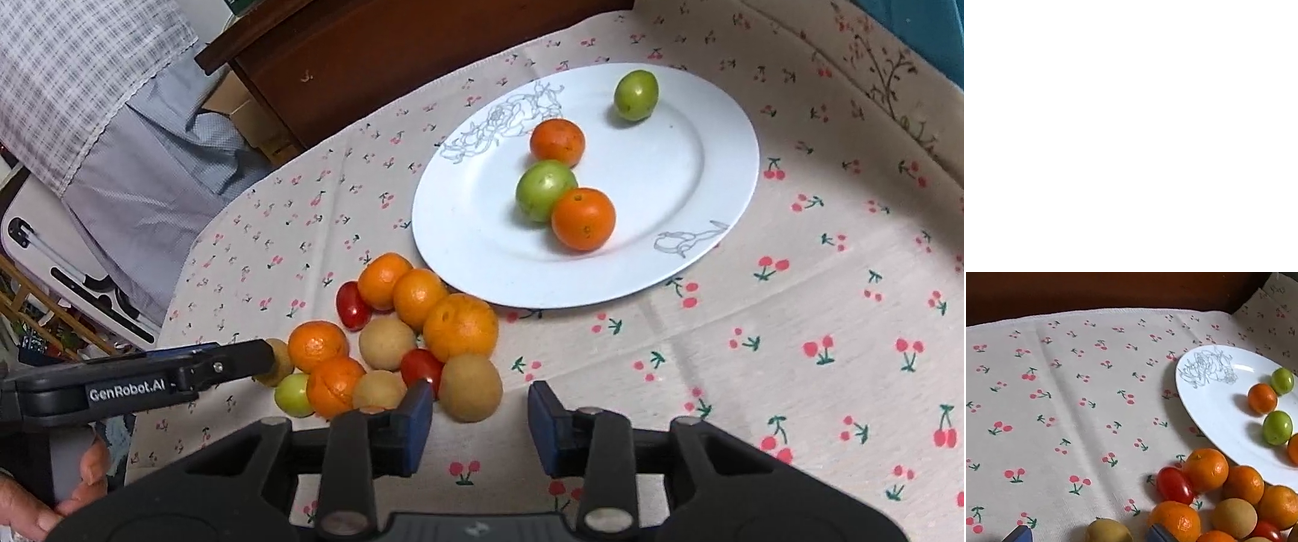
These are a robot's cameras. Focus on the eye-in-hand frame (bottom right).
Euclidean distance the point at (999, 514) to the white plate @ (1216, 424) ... 18.7 centimeters
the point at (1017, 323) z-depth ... 33.0 centimeters
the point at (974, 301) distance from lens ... 33.0 centimeters
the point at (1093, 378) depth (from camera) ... 28.9 centimeters
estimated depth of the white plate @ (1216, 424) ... 26.7 centimeters
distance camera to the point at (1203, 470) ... 21.0 centimeters
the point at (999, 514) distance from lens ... 17.5 centimeters
